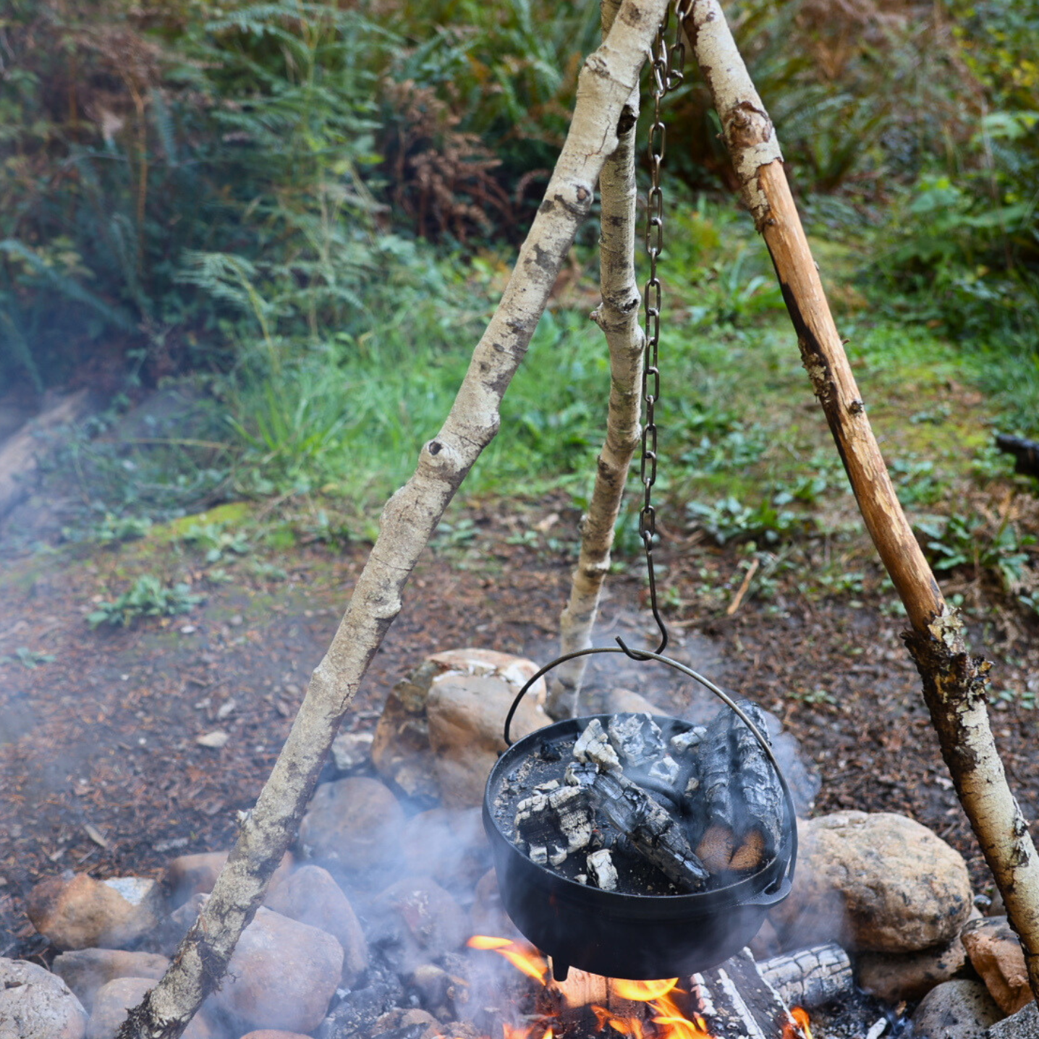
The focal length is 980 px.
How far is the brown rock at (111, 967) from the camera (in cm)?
209.0
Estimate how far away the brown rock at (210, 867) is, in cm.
230.1
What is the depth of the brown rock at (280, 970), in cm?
200.6
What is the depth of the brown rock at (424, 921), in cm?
229.5
